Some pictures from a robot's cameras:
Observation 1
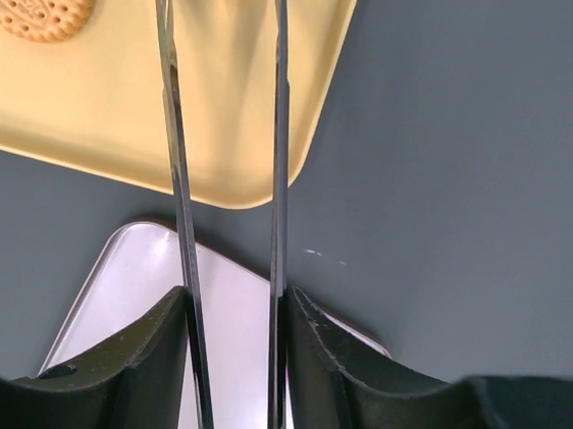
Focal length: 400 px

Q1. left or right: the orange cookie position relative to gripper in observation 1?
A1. Left.

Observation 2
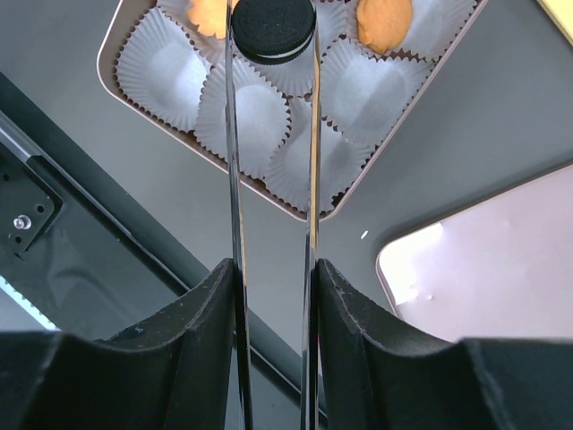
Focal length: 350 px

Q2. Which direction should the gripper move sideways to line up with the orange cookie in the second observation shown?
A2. Right.

